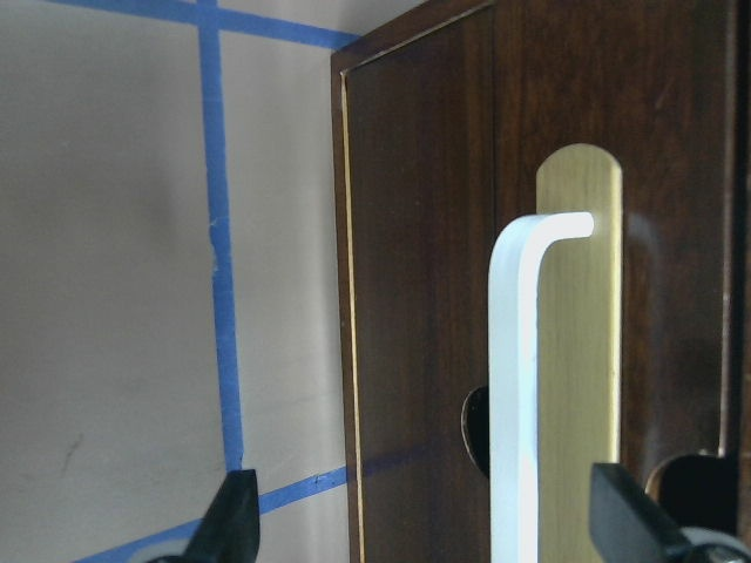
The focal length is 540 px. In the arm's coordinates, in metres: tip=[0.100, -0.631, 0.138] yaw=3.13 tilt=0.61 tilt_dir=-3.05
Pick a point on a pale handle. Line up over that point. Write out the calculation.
Pale handle: at (522, 243)
Spot straight below the gripper: (247, 388)
Gap right in the picture: about 0.020 m
Gap up in the picture: about 0.068 m
Picture right, in the arm's axes = (cos(yaw), sin(yaw)) = (cos(3.13), sin(3.13)) = (-1.000, 0.012)
Picture up, in the arm's axes = (-sin(yaw), cos(yaw)) = (-0.012, -1.000)
Move = gap right * picture right + gap up * picture up = 0.020 * (-1.000, 0.012) + 0.068 * (-0.012, -1.000) = (-0.021, -0.068) m
New position = tip + move = (0.100, -0.631) + (-0.021, -0.068) = (0.079, -0.699) m
Distance to move = sqrt((-0.021)^2 + (-0.068)^2) = 0.071 m
Already lined up (within 0.02 m)? 0.071 >= 0.02, so no
